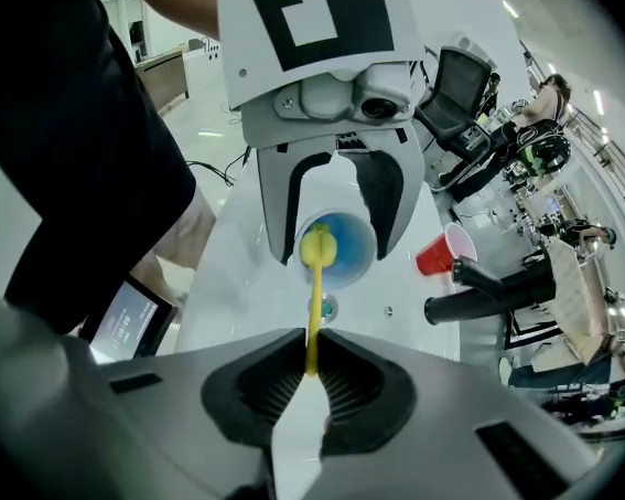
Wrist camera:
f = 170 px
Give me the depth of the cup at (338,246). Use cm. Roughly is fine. Around 17 cm.
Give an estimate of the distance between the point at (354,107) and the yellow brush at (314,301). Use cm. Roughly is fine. Around 13 cm.
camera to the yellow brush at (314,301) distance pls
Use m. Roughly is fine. Around 0.13 m.
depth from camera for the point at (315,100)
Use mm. Around 68 mm.
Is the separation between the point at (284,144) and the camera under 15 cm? Yes.
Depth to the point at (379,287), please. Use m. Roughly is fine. Around 0.24 m.
